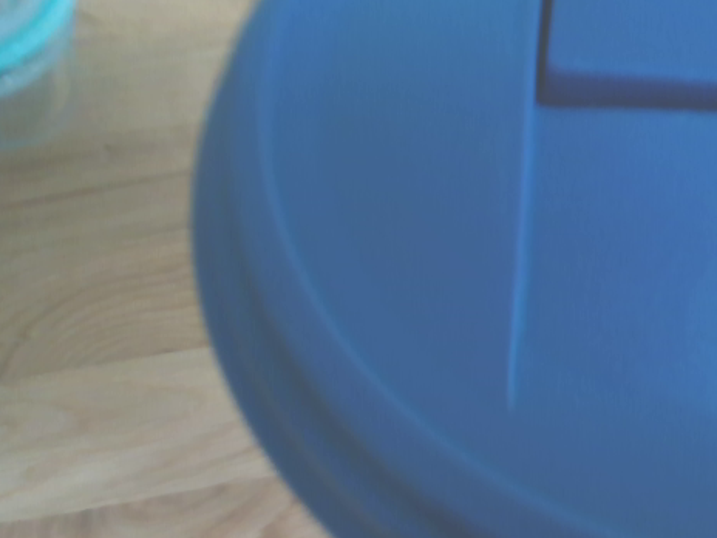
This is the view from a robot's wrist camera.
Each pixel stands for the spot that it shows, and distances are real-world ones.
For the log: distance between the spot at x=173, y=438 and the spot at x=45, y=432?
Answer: 43 mm
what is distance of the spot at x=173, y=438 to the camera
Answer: 317 mm
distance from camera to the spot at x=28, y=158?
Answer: 372 mm
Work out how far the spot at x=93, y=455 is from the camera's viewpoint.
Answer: 314 mm
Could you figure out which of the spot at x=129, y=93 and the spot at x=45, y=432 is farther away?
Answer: The spot at x=129, y=93
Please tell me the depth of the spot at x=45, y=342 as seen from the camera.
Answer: 335 mm
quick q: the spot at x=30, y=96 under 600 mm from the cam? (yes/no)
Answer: Yes
